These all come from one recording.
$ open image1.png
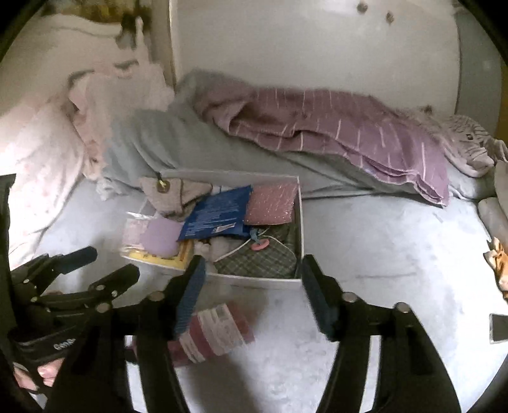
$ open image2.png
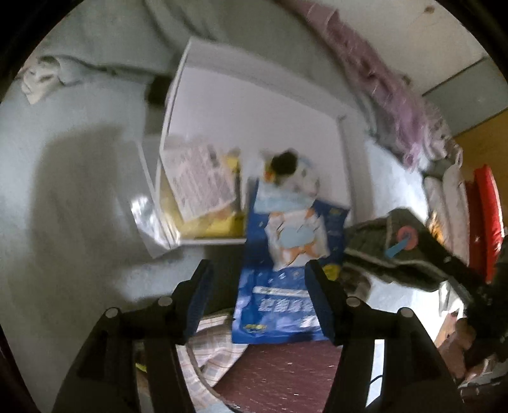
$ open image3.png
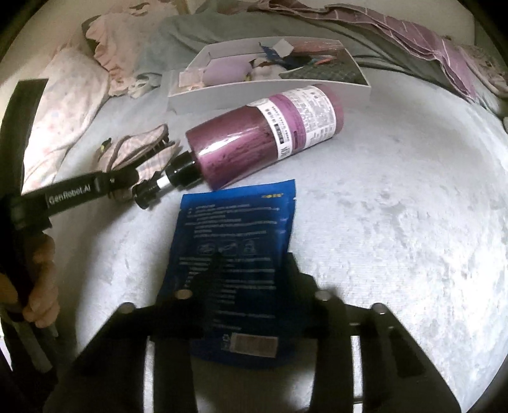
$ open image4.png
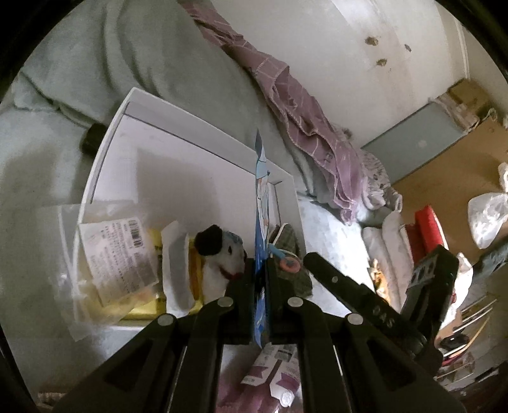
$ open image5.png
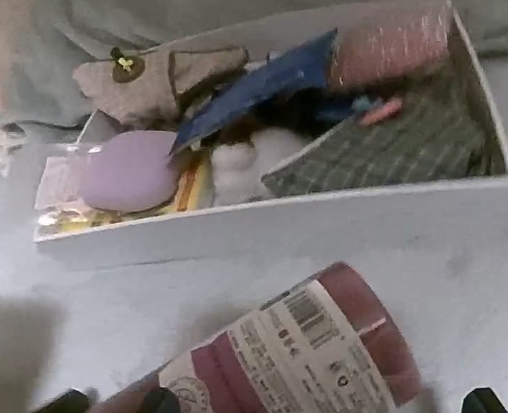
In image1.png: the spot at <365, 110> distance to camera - 25.9 in
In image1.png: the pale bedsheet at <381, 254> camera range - 10.7 in
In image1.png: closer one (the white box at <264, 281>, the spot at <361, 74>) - The white box at <264, 281>
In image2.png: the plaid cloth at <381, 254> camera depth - 6.4 in
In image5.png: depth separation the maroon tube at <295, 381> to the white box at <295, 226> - 3.4 in
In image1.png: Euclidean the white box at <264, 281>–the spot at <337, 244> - 5.8 in
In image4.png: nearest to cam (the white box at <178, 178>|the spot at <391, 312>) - The spot at <391, 312>
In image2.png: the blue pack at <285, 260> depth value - 5.8 in
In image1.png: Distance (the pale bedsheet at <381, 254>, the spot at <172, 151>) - 17.0 in
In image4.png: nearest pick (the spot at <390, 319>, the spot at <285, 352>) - The spot at <390, 319>
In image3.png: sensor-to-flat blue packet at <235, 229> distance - 5.3 in
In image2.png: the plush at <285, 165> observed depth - 6.9 in
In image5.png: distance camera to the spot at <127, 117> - 11.0 in
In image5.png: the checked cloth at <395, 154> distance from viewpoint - 6.9 in
